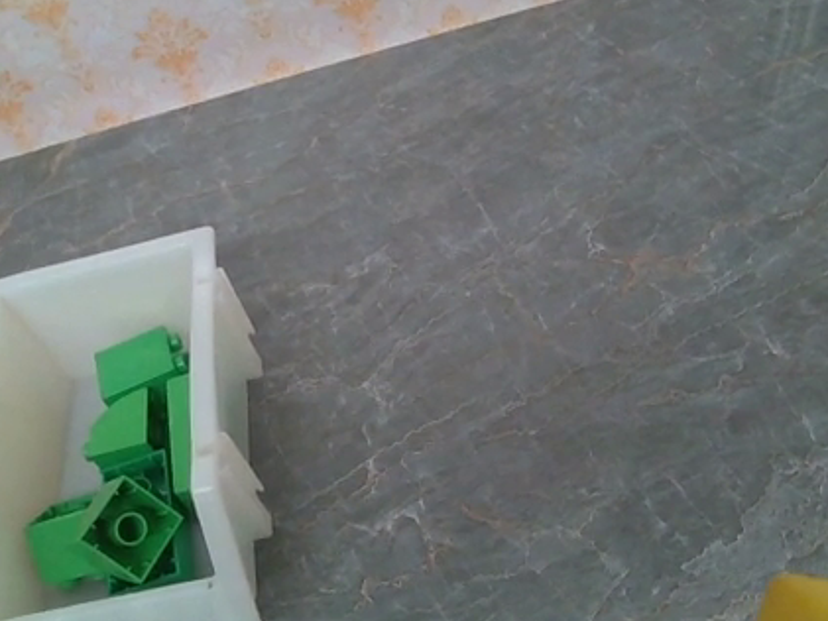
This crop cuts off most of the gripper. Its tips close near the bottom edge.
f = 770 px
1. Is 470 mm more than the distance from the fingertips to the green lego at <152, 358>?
yep
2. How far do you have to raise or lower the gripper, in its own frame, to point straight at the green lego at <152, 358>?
down: 111 mm
